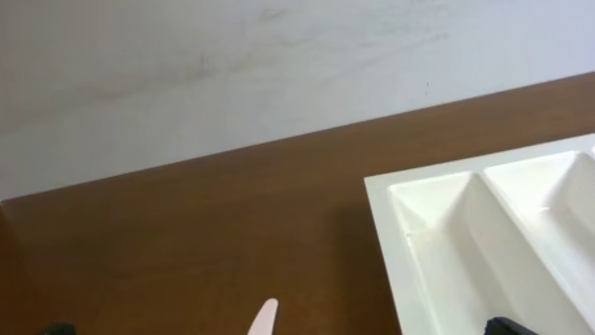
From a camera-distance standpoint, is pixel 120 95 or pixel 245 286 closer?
pixel 245 286

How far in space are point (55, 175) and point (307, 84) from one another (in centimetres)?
41.2

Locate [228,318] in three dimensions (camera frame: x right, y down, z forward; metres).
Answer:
(-0.055, 0.121, 0.331)

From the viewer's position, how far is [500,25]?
0.55 metres

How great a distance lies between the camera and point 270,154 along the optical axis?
0.58m

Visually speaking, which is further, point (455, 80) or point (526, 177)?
point (455, 80)

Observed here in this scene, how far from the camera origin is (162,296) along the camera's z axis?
0.37 m

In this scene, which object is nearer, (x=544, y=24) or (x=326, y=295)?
(x=326, y=295)

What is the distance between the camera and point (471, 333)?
0.27m

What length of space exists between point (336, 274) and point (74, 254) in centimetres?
31.0

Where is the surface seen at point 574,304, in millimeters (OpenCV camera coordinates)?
(146, 72, 221)

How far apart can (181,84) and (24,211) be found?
306mm

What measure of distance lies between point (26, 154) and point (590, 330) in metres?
0.70

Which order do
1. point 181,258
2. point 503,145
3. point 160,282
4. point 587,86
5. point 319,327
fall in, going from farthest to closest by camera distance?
point 587,86 → point 503,145 → point 181,258 → point 160,282 → point 319,327

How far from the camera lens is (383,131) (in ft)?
1.85

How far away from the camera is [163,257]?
1.397ft

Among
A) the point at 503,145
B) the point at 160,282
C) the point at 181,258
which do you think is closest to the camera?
the point at 160,282

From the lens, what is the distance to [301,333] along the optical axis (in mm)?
304

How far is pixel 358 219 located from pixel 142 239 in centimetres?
24.2

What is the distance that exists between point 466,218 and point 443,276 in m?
0.06

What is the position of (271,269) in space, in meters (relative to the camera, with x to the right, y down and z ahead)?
(-0.023, 0.091, 0.373)

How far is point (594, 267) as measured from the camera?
0.30m

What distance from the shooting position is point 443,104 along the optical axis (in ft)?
1.95
